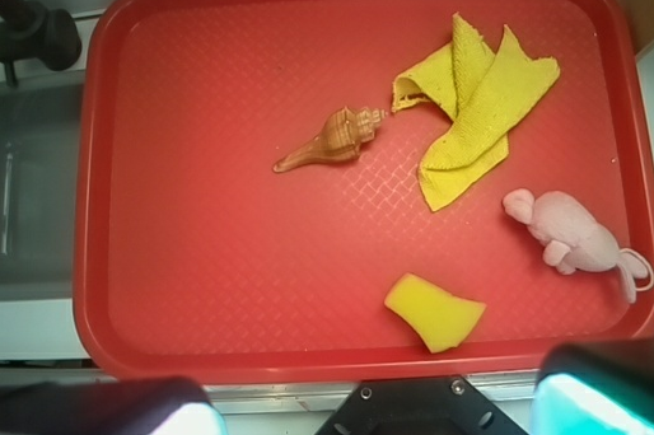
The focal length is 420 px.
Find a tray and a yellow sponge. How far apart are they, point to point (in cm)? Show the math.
Tray: pixel (187, 243), depth ~ 30.0 cm
Yellow sponge: pixel (434, 310), depth ~ 26.4 cm
Offset across the image ~ 17.8 cm
Depth offset = 30.0 - 26.4 = 3.6 cm
Distance = sqrt(offset across the image**2 + depth offset**2) = sqrt(17.8**2 + 3.6**2) = 18.2 cm
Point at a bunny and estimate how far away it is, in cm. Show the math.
Pixel: (575, 233)
Opposite edges: (513, 191), (636, 295)
Apparent span = sqrt((636 - 513)**2 + (295 - 191)**2) = 161 px
True span ~ 10.9 cm
Distance = focal length * true span / apparent span = 420 * 10.9 / 161 = 28.4 cm
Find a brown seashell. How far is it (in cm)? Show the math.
Pixel: (332, 139)
Opposite edges: (320, 130), (347, 161)
Apparent span = sqrt((347 - 320)**2 + (161 - 130)**2) = 41 px
True span ~ 2.7 cm
Distance = focal length * true span / apparent span = 420 * 2.7 / 41 = 27.7 cm
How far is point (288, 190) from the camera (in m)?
0.30
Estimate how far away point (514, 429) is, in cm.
26.5
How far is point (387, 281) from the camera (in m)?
0.29
